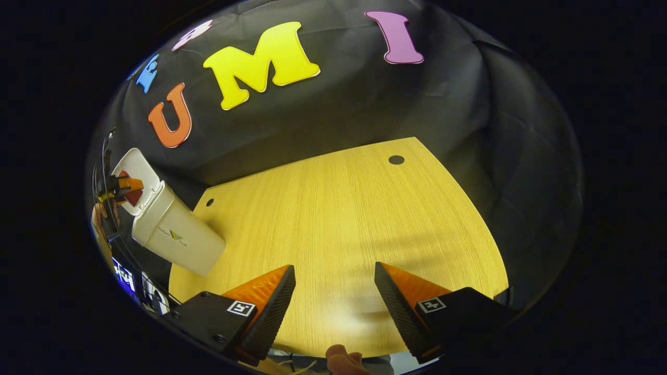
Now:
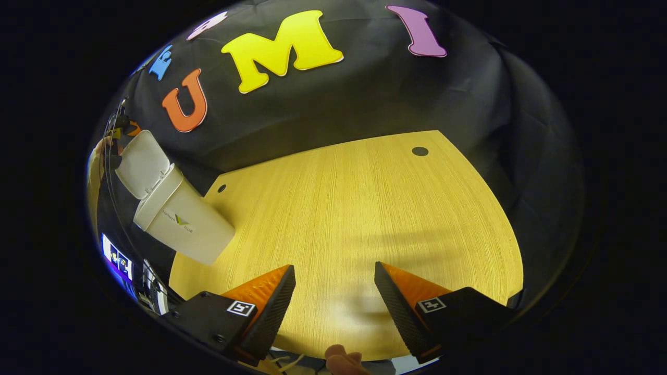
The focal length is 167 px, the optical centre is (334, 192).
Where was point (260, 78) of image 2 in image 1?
[241, 95]
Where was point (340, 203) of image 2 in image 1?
[321, 214]
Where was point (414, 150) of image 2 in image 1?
[390, 159]
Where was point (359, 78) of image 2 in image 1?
[336, 92]
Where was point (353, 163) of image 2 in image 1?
[332, 174]
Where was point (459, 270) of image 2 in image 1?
[436, 272]
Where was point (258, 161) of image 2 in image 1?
[243, 174]
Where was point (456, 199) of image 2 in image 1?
[431, 205]
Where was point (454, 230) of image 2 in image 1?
[429, 235]
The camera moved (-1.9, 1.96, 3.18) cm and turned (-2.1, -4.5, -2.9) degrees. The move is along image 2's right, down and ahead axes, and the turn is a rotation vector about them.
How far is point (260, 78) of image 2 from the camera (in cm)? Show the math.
In image 1: (241, 95)
Lens distortion: too large to triangulate
Depth ≈ 39.6 cm
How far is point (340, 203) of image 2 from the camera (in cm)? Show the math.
In image 1: (321, 214)
Lens distortion: small
Without the rotation = (321, 214) rotated by (2.1, 4.5, 2.9) degrees = (333, 207)
Disparity in x = 333 - 340 = -7 px, too small to triangulate
Depth ≈ 43.1 cm
